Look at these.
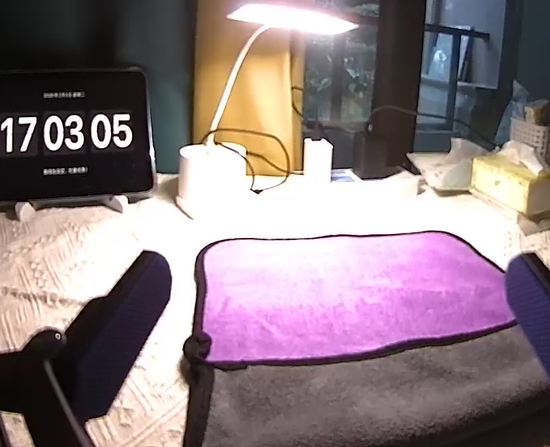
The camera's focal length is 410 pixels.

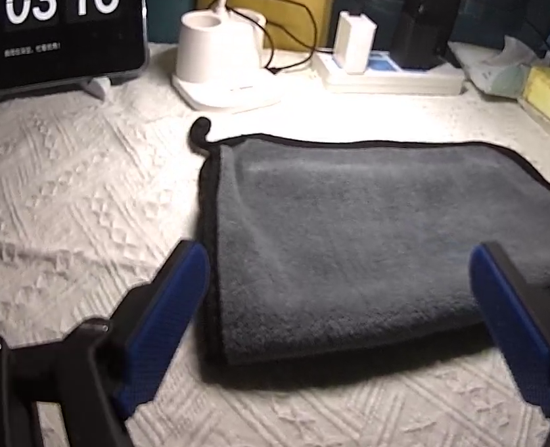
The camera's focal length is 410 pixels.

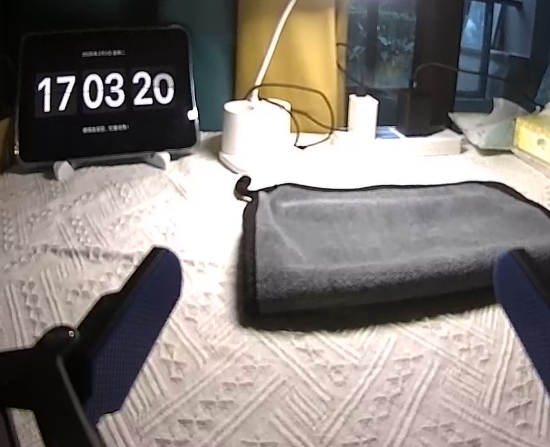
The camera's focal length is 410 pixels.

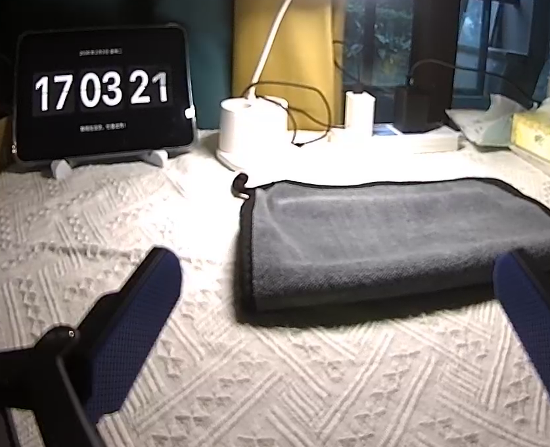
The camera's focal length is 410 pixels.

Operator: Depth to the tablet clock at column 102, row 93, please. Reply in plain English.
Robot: About 47.6 centimeters.
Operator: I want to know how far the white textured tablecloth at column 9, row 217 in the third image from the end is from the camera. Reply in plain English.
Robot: That's 24.0 centimeters.
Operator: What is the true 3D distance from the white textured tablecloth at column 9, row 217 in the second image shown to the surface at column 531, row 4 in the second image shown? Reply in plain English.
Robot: roughly 250.7 centimeters
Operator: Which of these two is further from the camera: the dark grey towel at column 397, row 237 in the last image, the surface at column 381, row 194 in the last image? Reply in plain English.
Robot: The surface at column 381, row 194 in the last image is further away.
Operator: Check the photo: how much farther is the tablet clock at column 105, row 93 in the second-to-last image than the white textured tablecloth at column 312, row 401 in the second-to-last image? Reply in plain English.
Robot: Around 26.7 centimeters deeper.
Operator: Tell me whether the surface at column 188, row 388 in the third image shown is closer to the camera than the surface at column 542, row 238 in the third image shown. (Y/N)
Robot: Y.
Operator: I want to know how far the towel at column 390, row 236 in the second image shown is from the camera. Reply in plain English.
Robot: Approximately 26.0 centimeters.
